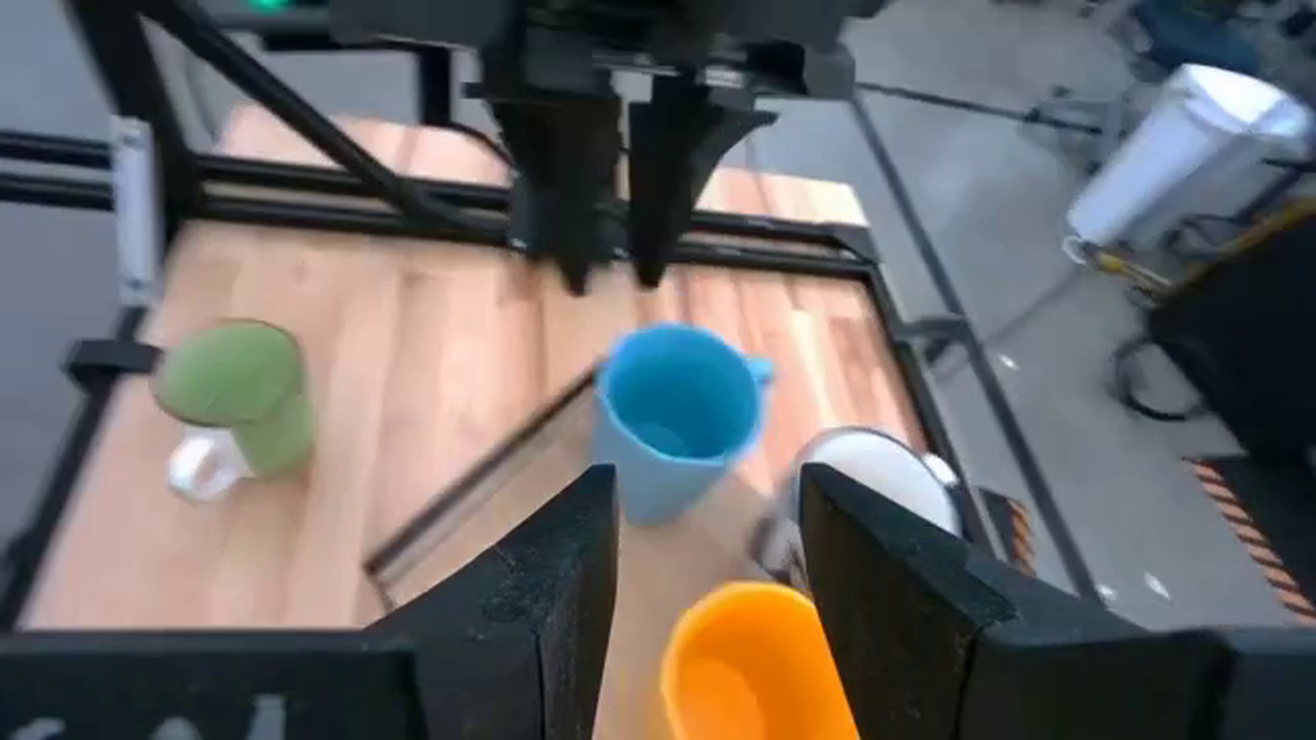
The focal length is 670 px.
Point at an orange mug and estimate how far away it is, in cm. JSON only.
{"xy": [751, 681], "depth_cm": 34.7}
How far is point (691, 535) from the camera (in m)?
0.410
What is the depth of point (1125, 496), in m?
1.901
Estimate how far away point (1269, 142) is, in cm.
224.1
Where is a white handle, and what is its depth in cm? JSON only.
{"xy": [208, 469], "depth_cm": 44.0}
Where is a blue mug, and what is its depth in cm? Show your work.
Position in the image: (679, 389)
Edges: (676, 514), (685, 325)
Size in pixels = sqrt((685 - 676)**2 + (514 - 325)**2) = 189 px
Actual size ~ 10.7 cm
Distance = focal length * actual size / size in pixels = 670 * 10.7 / 189 = 37.9 cm
